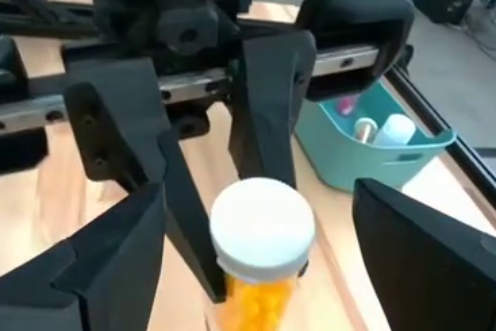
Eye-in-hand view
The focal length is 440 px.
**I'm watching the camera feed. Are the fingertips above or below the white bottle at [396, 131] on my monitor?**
Below.

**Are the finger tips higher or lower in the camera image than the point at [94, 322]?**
Higher.

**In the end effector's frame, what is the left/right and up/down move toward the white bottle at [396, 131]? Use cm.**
17.2 cm to the right, 11.6 cm down.

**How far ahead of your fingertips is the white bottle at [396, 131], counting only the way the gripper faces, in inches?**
Approx. 13.6 in.

